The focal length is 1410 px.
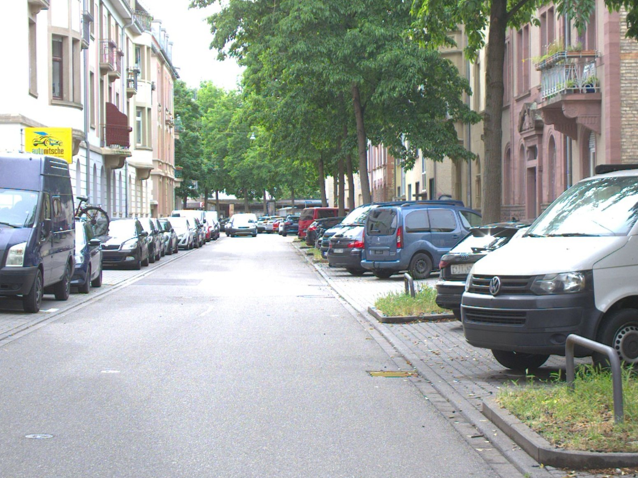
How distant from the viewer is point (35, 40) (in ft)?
131

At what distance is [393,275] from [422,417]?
24.1 meters

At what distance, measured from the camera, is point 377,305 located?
25.5 metres

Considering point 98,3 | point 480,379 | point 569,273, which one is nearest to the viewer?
point 569,273

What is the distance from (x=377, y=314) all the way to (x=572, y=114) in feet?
54.3

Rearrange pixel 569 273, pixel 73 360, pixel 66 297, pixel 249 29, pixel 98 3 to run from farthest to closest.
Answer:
pixel 98 3 > pixel 249 29 > pixel 66 297 > pixel 73 360 > pixel 569 273

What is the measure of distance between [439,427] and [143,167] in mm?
61639

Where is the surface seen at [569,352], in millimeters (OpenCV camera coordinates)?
(2161, 980, 12236)

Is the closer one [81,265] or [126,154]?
[81,265]

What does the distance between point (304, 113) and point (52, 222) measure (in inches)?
1376

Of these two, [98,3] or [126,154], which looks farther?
[126,154]

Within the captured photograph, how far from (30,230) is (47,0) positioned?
20.4m

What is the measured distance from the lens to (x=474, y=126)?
187ft

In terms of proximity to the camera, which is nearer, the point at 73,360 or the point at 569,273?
the point at 569,273

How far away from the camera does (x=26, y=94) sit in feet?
128

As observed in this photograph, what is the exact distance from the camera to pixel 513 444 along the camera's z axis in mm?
9644

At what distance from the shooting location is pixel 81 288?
28.6 meters

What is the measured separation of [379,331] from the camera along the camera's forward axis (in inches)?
758

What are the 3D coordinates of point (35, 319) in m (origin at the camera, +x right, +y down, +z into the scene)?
(-4.13, 1.16, 20.46)

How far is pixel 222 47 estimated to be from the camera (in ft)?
160

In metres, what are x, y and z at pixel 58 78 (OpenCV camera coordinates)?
(-8.15, -4.99, 43.83)

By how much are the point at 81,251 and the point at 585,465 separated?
58.5ft

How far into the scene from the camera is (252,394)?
40.1ft
